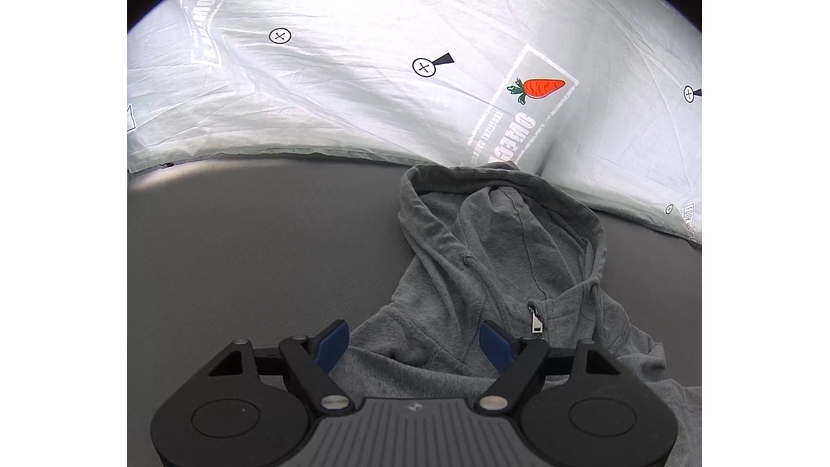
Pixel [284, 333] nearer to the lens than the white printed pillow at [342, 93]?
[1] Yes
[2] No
1

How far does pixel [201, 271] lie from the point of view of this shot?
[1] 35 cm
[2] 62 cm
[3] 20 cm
3

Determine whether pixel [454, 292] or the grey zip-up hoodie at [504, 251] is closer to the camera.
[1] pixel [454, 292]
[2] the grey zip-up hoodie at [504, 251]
1

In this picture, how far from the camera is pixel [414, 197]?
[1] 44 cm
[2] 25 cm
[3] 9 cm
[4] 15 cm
2

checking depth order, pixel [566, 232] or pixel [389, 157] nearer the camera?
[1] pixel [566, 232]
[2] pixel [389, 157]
1

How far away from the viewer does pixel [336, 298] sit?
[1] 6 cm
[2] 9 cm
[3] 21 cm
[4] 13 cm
3

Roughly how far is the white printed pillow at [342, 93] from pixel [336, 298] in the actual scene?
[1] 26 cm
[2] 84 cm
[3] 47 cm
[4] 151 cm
1

